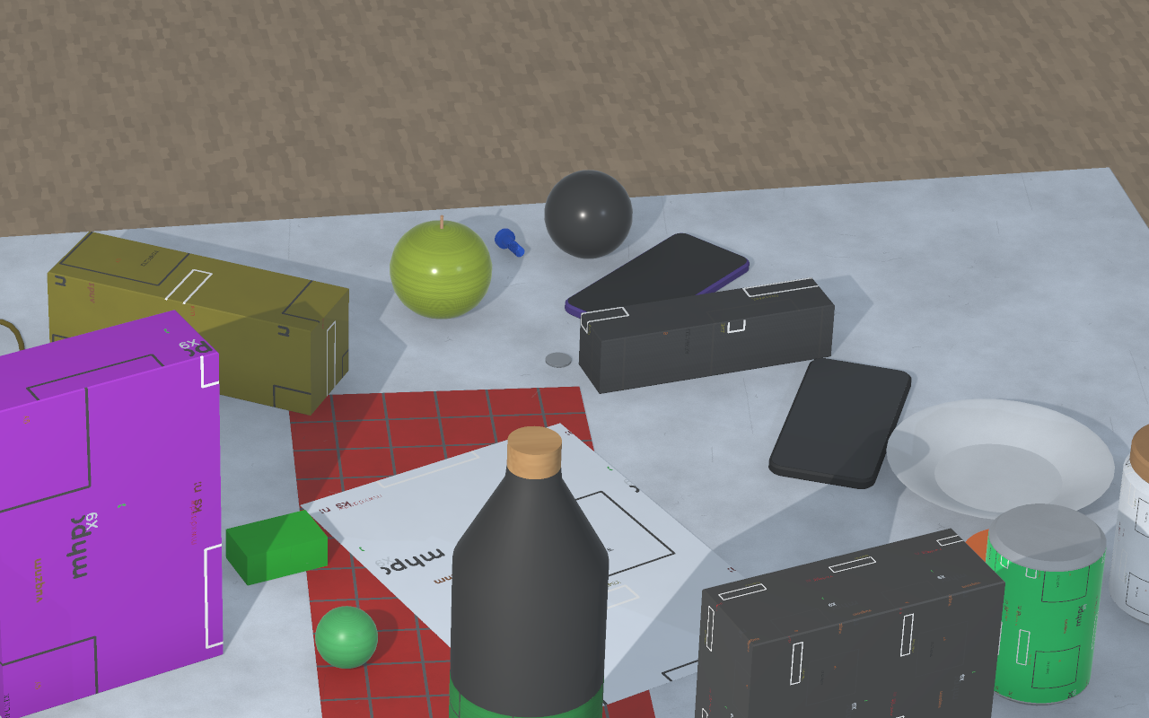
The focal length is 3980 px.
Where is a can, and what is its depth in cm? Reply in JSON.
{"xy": [1046, 600], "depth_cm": 248.1}
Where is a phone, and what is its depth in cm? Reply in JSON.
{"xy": [662, 275], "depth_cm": 296.8}
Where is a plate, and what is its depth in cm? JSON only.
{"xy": [999, 457], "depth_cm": 277.3}
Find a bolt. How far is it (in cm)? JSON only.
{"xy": [508, 241], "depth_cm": 300.0}
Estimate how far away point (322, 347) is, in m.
2.789
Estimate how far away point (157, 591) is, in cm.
249.1
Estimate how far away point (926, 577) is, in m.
2.250
